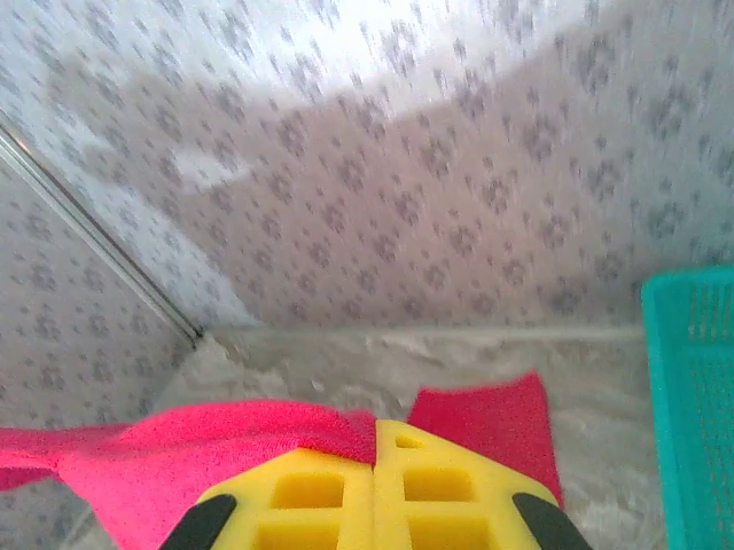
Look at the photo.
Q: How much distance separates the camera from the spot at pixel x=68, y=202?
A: About 78.4cm
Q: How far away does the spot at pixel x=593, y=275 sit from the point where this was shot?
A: About 57.8cm
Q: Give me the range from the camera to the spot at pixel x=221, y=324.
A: About 97.2cm
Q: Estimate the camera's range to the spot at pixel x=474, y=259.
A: About 62.1cm
